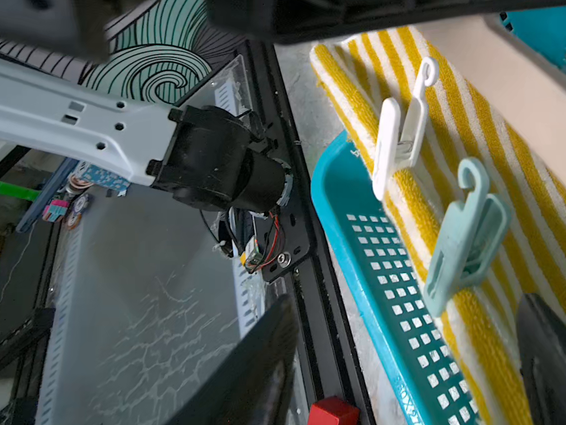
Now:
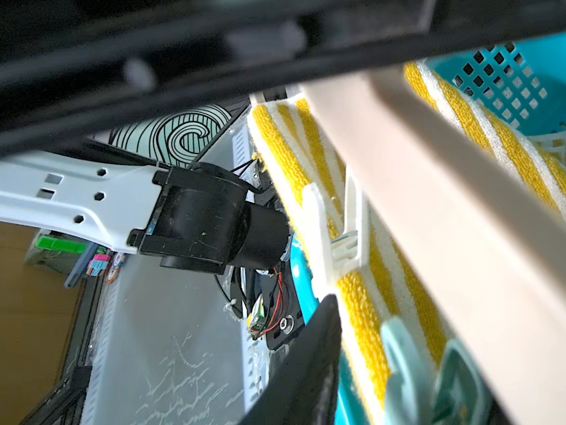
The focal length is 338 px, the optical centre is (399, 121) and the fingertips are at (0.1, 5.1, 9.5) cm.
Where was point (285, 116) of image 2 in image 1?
[341, 56]
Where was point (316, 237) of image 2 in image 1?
[387, 137]
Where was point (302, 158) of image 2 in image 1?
[360, 89]
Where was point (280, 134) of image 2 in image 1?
[341, 68]
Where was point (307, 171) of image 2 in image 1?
[366, 99]
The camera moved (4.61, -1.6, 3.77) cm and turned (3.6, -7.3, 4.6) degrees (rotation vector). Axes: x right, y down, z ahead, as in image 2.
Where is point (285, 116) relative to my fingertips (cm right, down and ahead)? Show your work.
Same point in image 1: (341, 56)
Lens distortion: small
Without the rotation = (341, 56) rotated by (-3.6, 7.3, -4.6) degrees = (381, 82)
Disparity in x = 381 − 285 = 96 px
Pixels from centre = 381 − 399 = -18 px
Depth = (focal length × move right − pixels from centre × move ahead) / disparity = (338 × 4.61 − (-18) × 3.77) / 96 = (1558.18 − (-67.86)) / 96 = 1626.04 / 96 = 16.9 cm
Right of the camera = (x − centre x) × depth / focal length = (285 − 399) × 16.9 / 338 = -5.7 cm
Down from the camera = (y − centre y) × depth / focal length = (116 − 121) × 16.9 / 338 = -0.2 cm
Offset = (right, down, depth) − fingertips = (-5.7, -0.2, 16.9) − (0.1, 5.1, 9.5) = (-5.8, -5.3, 7.4) cm
Between the fingers? no
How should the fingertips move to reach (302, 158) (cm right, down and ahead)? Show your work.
Same point in image 1: (360, 89)
Lens distortion: small
Without the rotation = (360, 89) rotated by (-3.6, 7.3, -4.6) degrees = (402, 112)
Disparity in x = 402 − 302 = 100 px
Pixels from centre = 402 − 399 = 3 px
Depth = (focal length × move right − pixels from centre × move ahead) / disparity = (338 × 4.61 − 3 × 3.77) / 100 = (1558.18 − 11.31) / 100 = 1546.87 / 100 = 15.5 cm
Right of the camera = (x − centre x) × depth / focal length = (302 − 399) × 15.5 / 338 = -4.4 cm
Down from the camera = (y − centre y) × depth / focal length = (158 − 121) × 15.5 / 338 = 1.7 cm
Offset = (right, down, depth) − fingertips = (-4.4, 1.7, 15.5) − (0.1, 5.1, 9.5) = (-4.5, -3.4, 6.0) cm
Between the fingers? no
